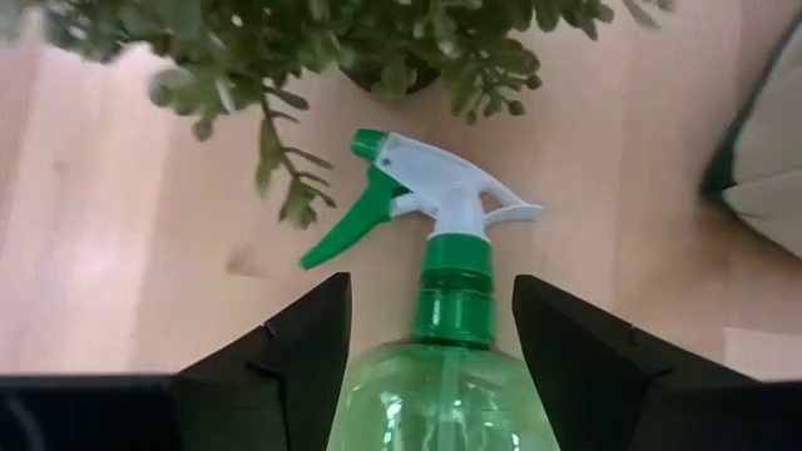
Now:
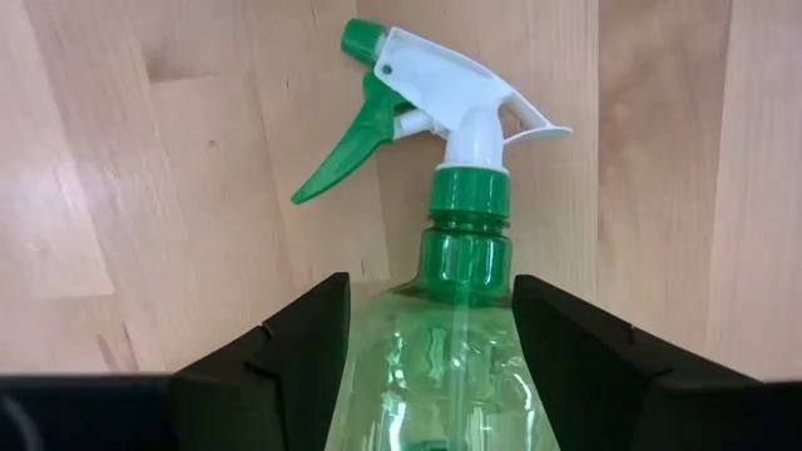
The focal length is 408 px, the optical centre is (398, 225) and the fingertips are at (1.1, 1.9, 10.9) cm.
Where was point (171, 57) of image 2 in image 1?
[249, 258]
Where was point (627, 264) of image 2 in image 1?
out of view
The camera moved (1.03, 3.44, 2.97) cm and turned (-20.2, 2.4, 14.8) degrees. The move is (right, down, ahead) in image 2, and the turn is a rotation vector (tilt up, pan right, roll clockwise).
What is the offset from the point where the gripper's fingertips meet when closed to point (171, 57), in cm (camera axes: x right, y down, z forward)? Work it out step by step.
Same point in image 1: (249, 258)
Lens distortion: small
With the camera's turn undone = (249, 258) rotated by (20.2, -2.4, -14.8) degrees = (221, 154)
Parallax in y = 154 - 57 = 97 px
Pixels from centre = 154 - 225 = -71 px
Depth = (focal length · move down - pixels from centre · move ahead) / parallax = (408 · 3.44 - (-71) · 2.97) / 97 = (1403.52 - (-210.87)) / 97 = 1614.39 / 97 = 16.6 cm
Right of the camera ≈ -9.4 cm
Down from the camera ≈ -6.9 cm
From the fingertips = (right, down, depth) - fingertips = (-9.4, -6.9, 16.6) - (1.1, 1.9, 10.9) = (-10.5, -8.8, 5.7) cm
Between the fingers? no
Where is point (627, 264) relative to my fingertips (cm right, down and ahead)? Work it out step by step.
Same point in image 1: out of view, so can't triangulate
Depth by eye ≈ 17.7 cm
Right of the camera = (x - centre x) · depth / focal length = (627 - 398) · 17.7 / 408 = 9.9 cm
Down from the camera = (y - centre y) · depth / focal length = (264 - 225) · 17.7 / 408 = 1.7 cm
From the fingertips = (right, down, depth) - fingertips = (9.9, 1.7, 17.7) - (1.1, 1.9, 10.9) = (8.8, -0.2, 6.8) cm
Between the fingers? no
